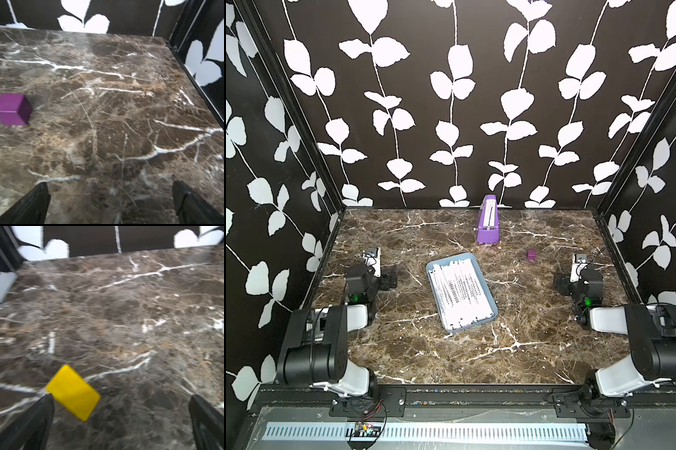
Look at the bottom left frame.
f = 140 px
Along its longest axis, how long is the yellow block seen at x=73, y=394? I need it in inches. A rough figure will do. 2 in
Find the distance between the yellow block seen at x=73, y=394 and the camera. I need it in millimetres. 150 mm
